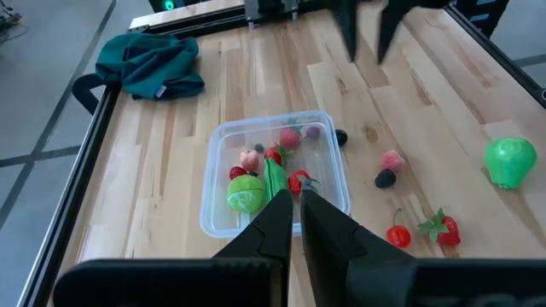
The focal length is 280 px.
**Question:** How much distance separates the camera from point (374, 84), in centimetres? Return JSON.
**Answer:** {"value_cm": 50.4}

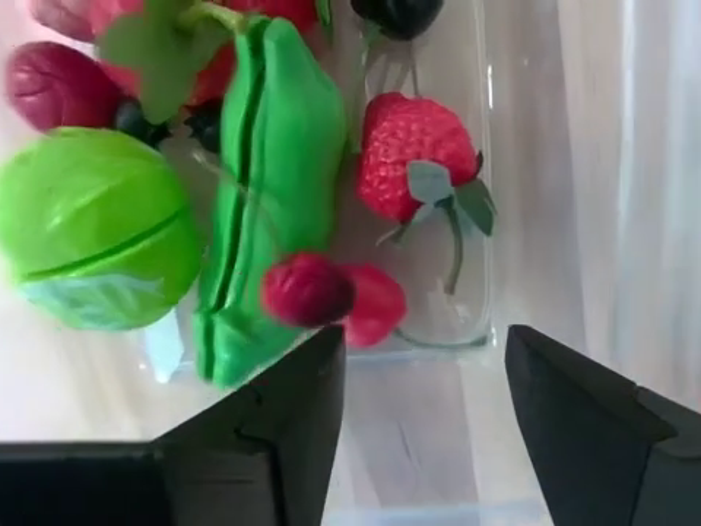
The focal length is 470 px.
**Question:** How much distance separates the camera from point (117, 197), in centimetres? Return JSON.
**Answer:** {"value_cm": 11.3}

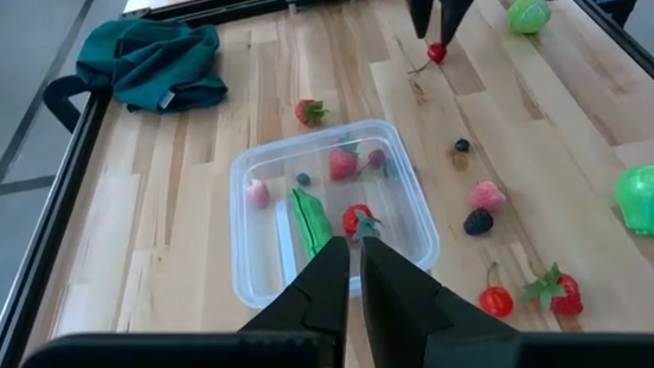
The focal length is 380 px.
**Question:** How much distance separates the camera from point (492, 178), in centimetres? Return JSON.
**Answer:** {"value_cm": 41.6}

